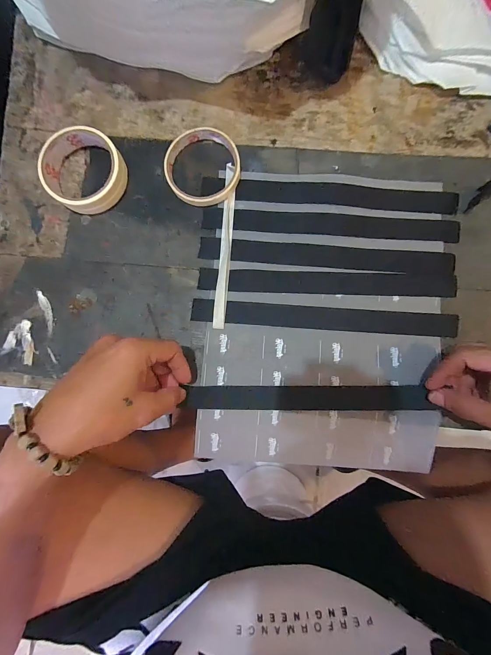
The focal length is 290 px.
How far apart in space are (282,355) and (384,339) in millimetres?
114

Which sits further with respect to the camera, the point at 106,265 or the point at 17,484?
the point at 106,265

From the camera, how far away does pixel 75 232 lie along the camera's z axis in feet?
1.114

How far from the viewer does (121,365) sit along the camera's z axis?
0.227 meters

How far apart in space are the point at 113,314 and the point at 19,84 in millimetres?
300

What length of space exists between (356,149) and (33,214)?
38.9 centimetres

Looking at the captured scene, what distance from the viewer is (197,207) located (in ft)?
1.099

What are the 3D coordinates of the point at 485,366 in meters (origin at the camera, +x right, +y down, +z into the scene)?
(0.206, 0.033, 0.247)

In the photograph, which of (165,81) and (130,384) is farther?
(165,81)

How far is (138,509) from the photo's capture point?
13.60 inches

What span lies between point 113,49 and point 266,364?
1.240ft

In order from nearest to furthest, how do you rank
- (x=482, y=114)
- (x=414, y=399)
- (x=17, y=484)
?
1. (x=17, y=484)
2. (x=414, y=399)
3. (x=482, y=114)

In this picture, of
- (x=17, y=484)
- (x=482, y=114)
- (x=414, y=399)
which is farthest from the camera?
(x=482, y=114)

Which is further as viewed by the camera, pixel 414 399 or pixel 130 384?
pixel 414 399

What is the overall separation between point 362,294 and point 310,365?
101mm

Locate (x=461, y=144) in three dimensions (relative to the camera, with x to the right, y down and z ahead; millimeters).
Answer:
(249, -210, 331)

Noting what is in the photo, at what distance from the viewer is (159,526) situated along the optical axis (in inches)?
13.79

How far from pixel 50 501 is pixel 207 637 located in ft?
0.546

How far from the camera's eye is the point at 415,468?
0.311 metres

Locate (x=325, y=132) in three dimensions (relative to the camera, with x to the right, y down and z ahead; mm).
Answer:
(95, -230, 338)

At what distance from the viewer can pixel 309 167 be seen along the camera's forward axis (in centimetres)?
33.5

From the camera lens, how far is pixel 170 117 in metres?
0.344

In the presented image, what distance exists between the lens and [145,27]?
0.970 feet
